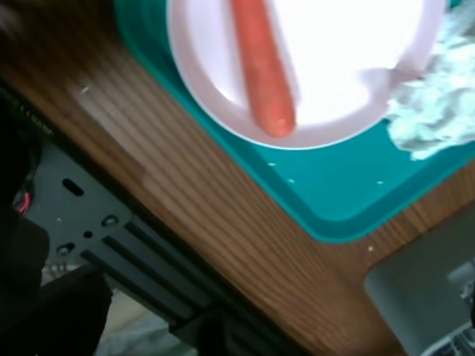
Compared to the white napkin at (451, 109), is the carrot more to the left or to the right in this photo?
Left
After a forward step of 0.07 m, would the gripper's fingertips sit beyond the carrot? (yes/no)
No
